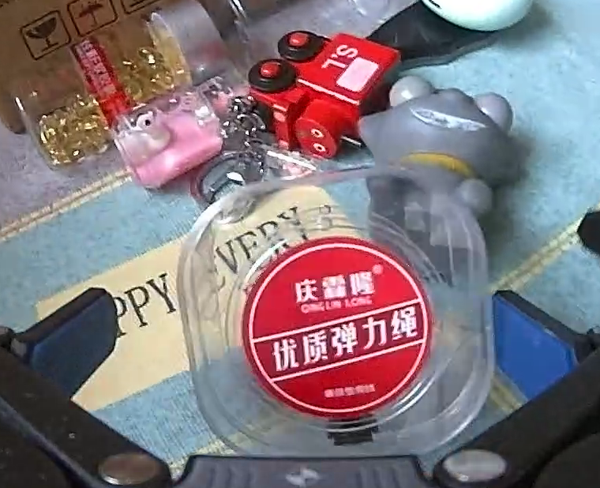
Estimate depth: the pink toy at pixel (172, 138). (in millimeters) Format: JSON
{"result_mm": 223}
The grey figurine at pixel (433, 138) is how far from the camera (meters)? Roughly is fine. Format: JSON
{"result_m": 0.18}
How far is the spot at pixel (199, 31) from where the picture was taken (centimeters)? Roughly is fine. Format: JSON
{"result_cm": 23}
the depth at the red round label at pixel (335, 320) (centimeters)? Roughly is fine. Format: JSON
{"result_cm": 12}
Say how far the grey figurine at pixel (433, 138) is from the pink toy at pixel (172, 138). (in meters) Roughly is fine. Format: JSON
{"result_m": 0.10}
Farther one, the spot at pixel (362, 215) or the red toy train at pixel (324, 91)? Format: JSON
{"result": "red toy train at pixel (324, 91)"}
